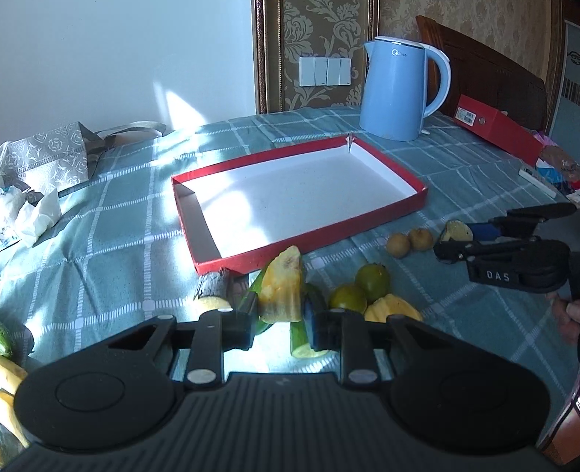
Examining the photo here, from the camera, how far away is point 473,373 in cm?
5.4

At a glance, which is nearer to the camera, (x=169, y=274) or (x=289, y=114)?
(x=169, y=274)

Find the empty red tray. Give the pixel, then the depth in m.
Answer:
(386, 214), 0.323 m

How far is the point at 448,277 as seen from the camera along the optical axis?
275mm

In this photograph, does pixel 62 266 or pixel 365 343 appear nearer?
pixel 365 343

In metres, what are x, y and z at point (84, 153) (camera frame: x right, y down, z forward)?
(-0.387, -0.156, 0.397)

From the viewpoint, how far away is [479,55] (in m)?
0.838

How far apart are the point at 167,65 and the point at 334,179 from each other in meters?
0.573

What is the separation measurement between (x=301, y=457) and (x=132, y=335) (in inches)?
2.62

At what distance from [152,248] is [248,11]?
637 millimetres

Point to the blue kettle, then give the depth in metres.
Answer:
(396, 88), 0.497 metres

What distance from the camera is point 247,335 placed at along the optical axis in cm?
9.9

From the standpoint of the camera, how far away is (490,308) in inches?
9.33

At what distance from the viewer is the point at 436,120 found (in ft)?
2.326

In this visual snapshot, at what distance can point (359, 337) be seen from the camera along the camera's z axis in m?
0.082

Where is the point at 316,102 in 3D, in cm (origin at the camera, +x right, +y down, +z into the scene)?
(8.3, -40.0, 75.7)

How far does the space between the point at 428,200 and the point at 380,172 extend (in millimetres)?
90

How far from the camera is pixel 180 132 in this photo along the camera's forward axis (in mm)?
568

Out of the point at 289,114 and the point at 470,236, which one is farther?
the point at 289,114
